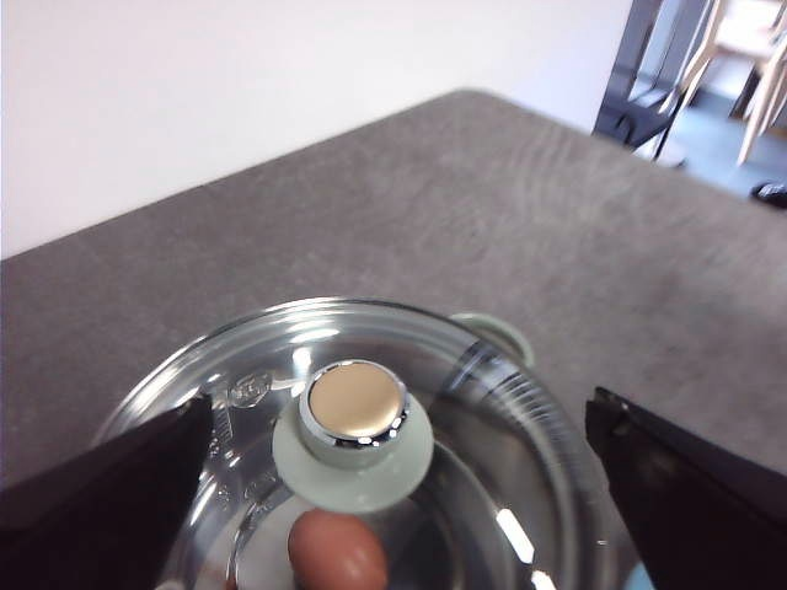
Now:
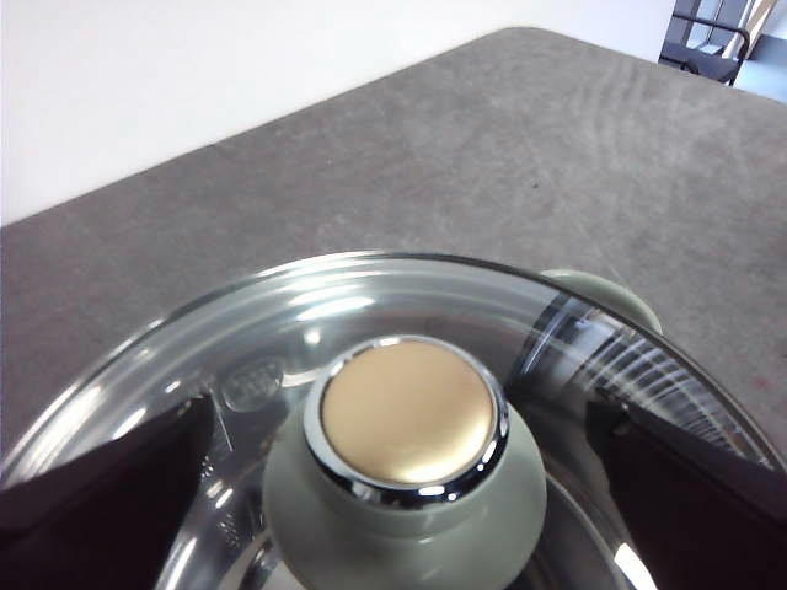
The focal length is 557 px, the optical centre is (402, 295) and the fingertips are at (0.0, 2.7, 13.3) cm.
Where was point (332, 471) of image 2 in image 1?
[313, 430]
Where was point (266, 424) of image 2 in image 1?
[262, 413]
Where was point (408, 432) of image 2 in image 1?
[355, 412]
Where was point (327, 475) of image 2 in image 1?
[311, 432]
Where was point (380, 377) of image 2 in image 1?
[342, 383]
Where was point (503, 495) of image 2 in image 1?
[404, 448]
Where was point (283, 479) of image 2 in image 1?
[284, 438]
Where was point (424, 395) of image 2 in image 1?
[365, 393]
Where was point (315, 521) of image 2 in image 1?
[302, 461]
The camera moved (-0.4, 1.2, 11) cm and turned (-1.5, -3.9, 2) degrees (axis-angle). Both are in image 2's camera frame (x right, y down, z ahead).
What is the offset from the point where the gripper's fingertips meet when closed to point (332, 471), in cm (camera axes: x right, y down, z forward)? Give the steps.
Same point in image 1: (313, 430)
Lens distortion: small
Without the rotation = (313, 430) rotated by (1.5, 3.9, -2) degrees = (356, 416)
Parallax in y = 416 - 471 = -55 px
Pixels from centre = 416 - 295 = 121 px
Depth = (focal length × move down - pixels from centre × move ahead) / parallax = (557 × 1.2 - 121 × 11) / (-55) = (668.4 - 1331) / (-55) = -662.6 / (-55) = 12.0 cm
Right of the camera = (x - centre x) × depth / focal length = (332 - 402) × 12.0 / 557 = -1.5 cm
Down from the camera = (y - centre y) × depth / focal length = (471 - 295) × 12.0 / 557 = 3.8 cm
From the fingertips = (right, down, depth) - fingertips = (-1.5, 3.8, 12.0) - (0.0, 2.7, 13.3) = (-1.5, 1.1, -1.3) cm
Between the fingers? yes
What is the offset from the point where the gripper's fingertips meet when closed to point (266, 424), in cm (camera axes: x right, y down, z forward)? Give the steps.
Same point in image 1: (262, 413)
Lens distortion: small
Without the rotation = (262, 413) rotated by (1.5, 3.9, -2) degrees = (306, 400)
Parallax in x = 306 - 266 = 40 px
Pixels from centre = 306 - 402 = -96 px
Depth = (focal length × move right - pixels from centre × move ahead) / parallax = (557 × (-0.4) - (-96) × 11) / 40 = (-222.8 - (-1056)) / 40 = 833.2 / 40 = 20.8 cm
Right of the camera = (x - centre x) × depth / focal length = (266 - 402) × 20.8 / 557 = -5.1 cm
Down from the camera = (y - centre y) × depth / focal length = (424 - 295) × 20.8 / 557 = 4.8 cm
From the fingertips = (right, down, depth) - fingertips = (-5.1, 4.8, 20.8) - (0.0, 2.7, 13.3) = (-5.1, 2.1, 7.5) cm
Between the fingers? no
